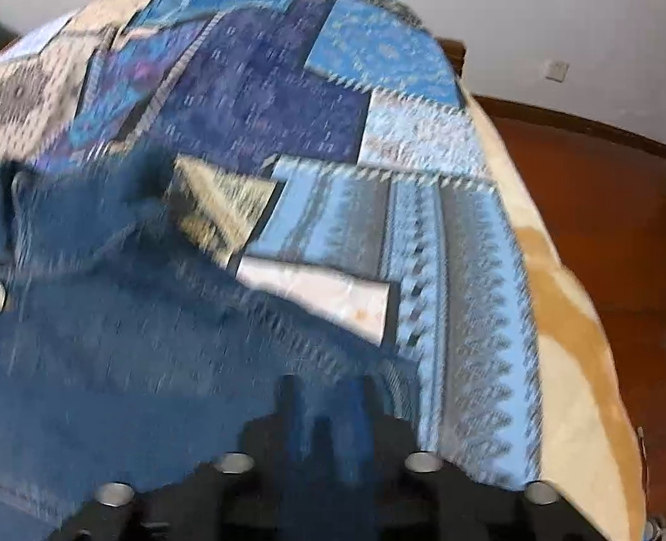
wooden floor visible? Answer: Yes.
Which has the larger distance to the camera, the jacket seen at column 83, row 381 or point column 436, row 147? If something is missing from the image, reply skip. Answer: Point column 436, row 147.
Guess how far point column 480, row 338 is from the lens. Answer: 19.8 centimetres.
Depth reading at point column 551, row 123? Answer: 136.2 centimetres.
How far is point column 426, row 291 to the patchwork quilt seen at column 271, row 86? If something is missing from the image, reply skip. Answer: 28.7 centimetres.
